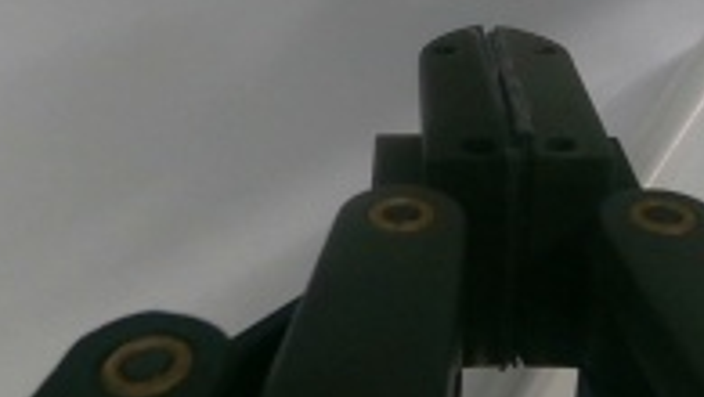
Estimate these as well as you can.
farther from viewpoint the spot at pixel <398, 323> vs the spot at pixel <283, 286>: The spot at pixel <283, 286>
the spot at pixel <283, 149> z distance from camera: 0.151 m
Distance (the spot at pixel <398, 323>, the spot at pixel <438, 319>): 0.003 m
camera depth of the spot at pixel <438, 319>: 0.065 m
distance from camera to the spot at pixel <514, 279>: 0.087 m
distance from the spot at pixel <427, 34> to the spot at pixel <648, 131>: 0.049 m
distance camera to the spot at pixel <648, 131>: 0.153 m
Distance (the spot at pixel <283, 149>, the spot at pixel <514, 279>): 0.073 m
